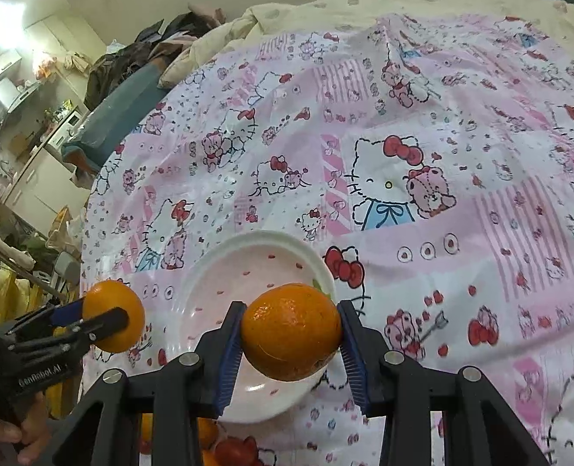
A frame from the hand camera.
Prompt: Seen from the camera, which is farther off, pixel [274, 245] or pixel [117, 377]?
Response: Pixel [274, 245], by depth.

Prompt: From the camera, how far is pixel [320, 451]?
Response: It's roughly 6.3 inches from the lens.

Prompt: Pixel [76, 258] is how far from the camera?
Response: I'd say 62.6 inches.

